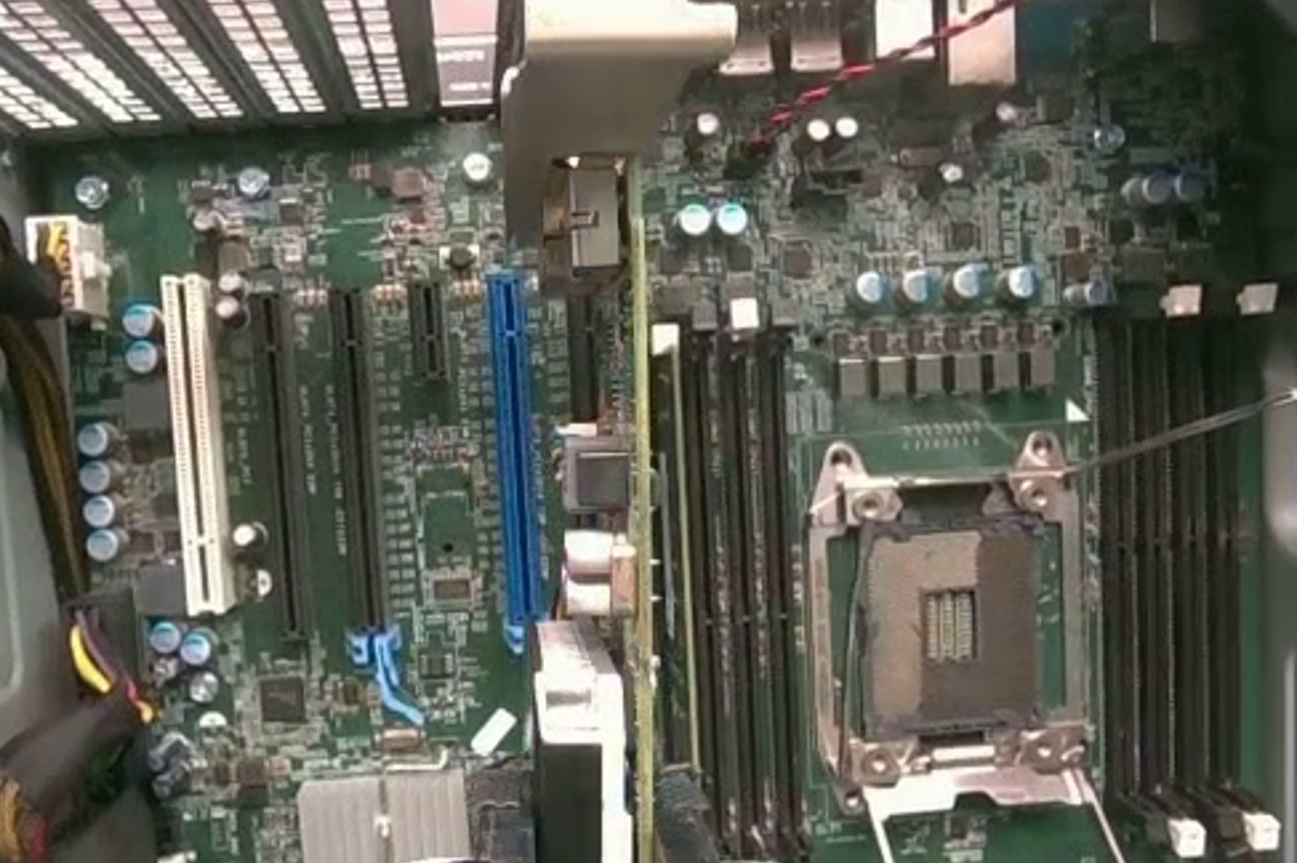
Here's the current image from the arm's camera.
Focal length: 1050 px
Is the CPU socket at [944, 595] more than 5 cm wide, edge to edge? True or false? True
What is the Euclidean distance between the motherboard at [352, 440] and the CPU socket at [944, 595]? About 16.6 cm
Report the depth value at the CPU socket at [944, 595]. About 28.7 cm
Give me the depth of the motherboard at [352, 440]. About 27.6 cm
